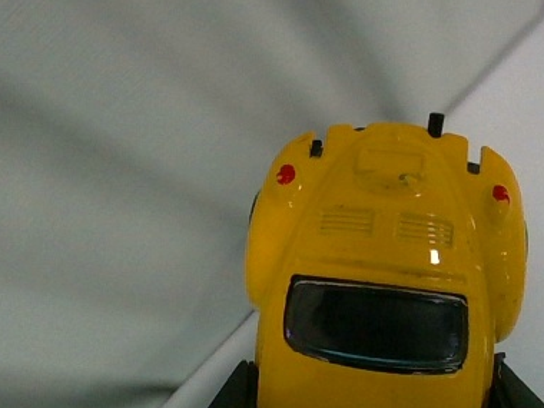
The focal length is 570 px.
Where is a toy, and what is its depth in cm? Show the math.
Location: (377, 340)
Opposite edges: (256, 343), (493, 343)
Apparent span = 493 - 256 = 237 px
Real span: about 3.5 cm
Distance from the camera = focal length * real span / apparent span = 570 * 3.5 / 237 = 8.4 cm
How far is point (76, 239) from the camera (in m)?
0.24
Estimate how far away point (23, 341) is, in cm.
26.3
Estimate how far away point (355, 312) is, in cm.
8.3
